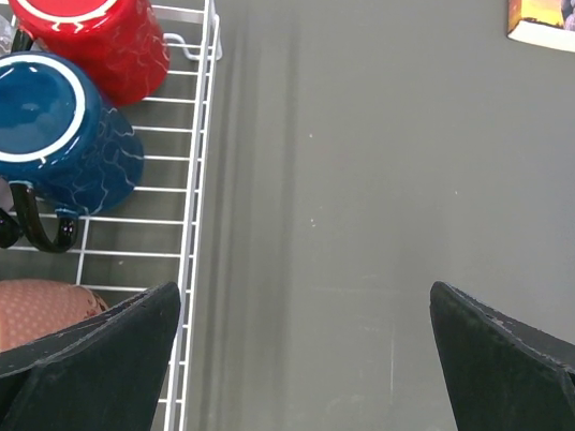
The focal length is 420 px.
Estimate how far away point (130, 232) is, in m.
0.365
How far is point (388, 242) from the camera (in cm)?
38.5
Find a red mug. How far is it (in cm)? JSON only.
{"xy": [93, 18], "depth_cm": 26.6}
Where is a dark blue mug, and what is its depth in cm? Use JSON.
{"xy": [46, 131], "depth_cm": 24.7}
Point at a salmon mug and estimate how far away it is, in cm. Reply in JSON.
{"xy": [15, 313], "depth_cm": 21.6}
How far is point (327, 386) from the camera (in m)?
0.351
